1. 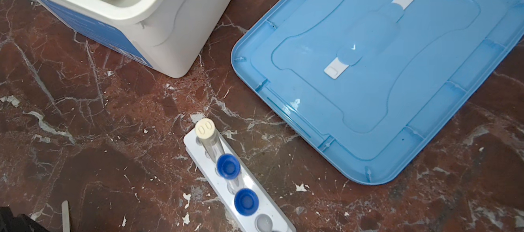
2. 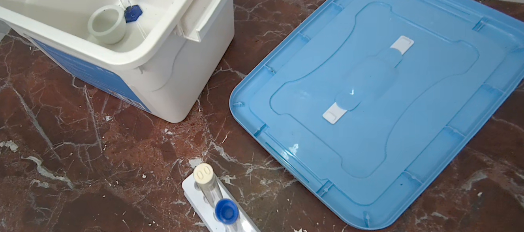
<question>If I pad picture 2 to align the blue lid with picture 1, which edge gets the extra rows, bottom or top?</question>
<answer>bottom</answer>
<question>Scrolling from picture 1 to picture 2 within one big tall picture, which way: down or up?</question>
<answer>up</answer>
